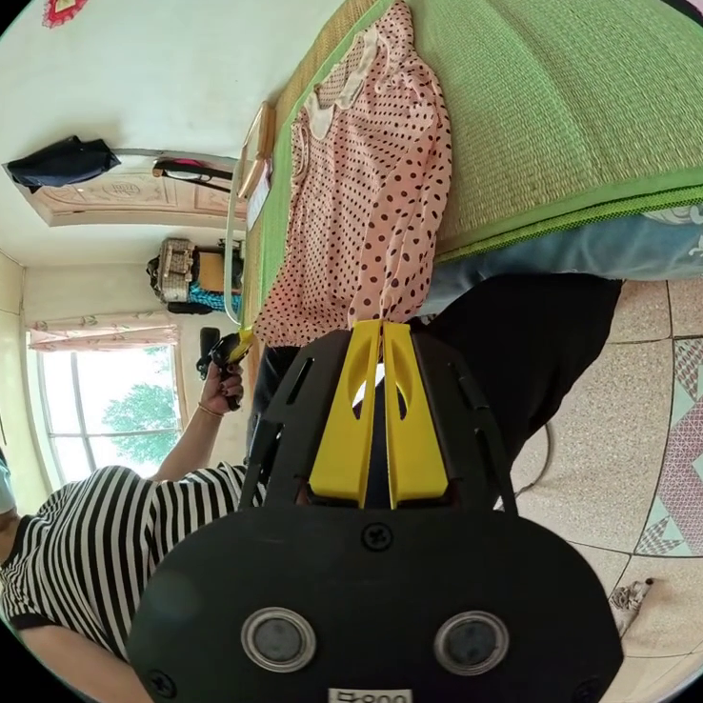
distance camera the spot at pixel 539,198 Answer: ~5.5 in
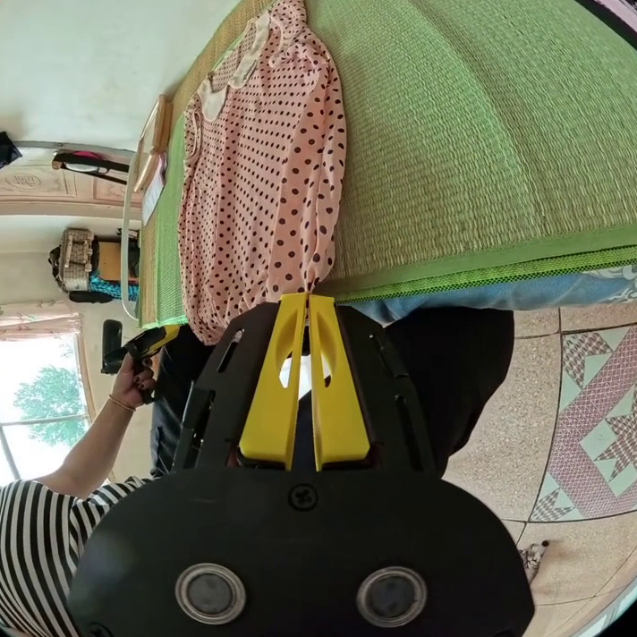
distance camera the spot at pixel 242,200 Answer: ~12.0 in
